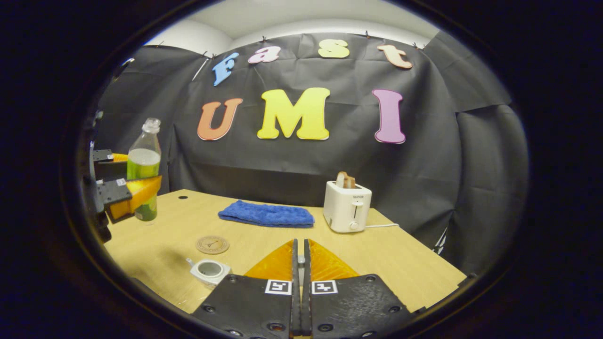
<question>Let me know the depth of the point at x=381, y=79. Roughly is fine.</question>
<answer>~0.57 m</answer>
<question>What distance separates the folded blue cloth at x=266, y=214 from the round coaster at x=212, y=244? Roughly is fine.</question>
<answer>~0.26 m</answer>
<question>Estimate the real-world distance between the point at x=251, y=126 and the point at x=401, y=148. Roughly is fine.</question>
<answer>~0.73 m</answer>
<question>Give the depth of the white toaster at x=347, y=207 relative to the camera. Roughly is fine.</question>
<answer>~0.43 m</answer>
